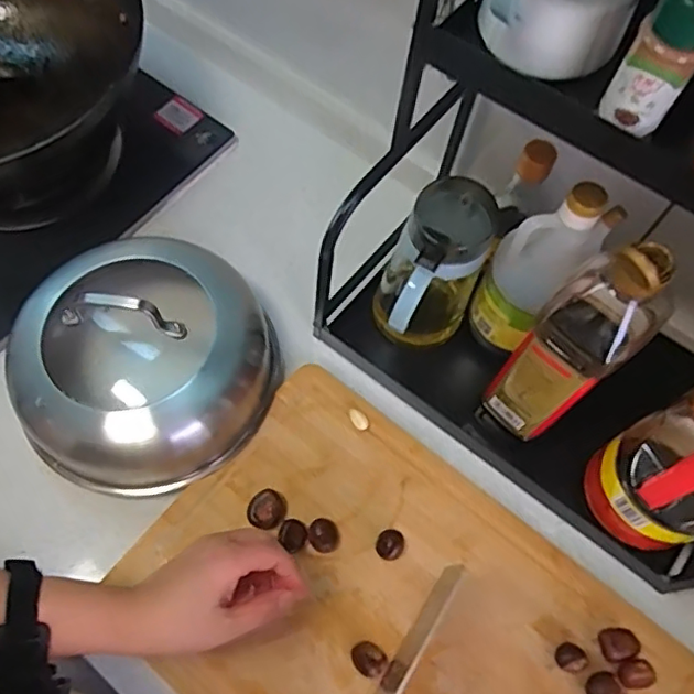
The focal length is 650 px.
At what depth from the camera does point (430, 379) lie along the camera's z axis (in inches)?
29.14

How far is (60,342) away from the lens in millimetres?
631

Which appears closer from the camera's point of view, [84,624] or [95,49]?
[84,624]

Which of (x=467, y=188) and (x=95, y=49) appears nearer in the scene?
(x=467, y=188)

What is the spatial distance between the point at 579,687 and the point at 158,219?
0.61 m

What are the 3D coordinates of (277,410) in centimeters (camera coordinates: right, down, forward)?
(-6.9, 6.2, 62.9)

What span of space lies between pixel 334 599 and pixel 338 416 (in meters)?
0.17

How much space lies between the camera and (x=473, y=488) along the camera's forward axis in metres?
0.62

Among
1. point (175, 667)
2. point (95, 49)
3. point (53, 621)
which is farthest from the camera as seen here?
point (95, 49)

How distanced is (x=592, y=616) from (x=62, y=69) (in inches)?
28.57

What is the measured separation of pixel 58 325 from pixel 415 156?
39.8 cm

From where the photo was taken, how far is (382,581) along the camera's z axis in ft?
1.84

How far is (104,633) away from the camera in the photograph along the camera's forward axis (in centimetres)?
42.2

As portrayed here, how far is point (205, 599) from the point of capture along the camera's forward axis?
0.44m

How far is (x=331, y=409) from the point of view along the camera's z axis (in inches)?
24.76

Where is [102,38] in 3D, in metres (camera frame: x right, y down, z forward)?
(-0.251, -0.315, 0.660)

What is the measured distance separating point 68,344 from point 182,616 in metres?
0.32

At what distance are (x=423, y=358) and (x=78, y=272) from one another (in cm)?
36.5

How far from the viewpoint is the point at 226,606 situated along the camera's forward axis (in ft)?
1.48

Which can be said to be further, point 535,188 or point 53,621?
point 535,188

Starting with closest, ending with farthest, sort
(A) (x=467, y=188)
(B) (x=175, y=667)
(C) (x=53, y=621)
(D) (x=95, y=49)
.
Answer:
1. (C) (x=53, y=621)
2. (B) (x=175, y=667)
3. (A) (x=467, y=188)
4. (D) (x=95, y=49)

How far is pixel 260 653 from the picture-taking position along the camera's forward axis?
0.53m

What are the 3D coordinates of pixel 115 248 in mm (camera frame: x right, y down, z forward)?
(-222, -93, 609)
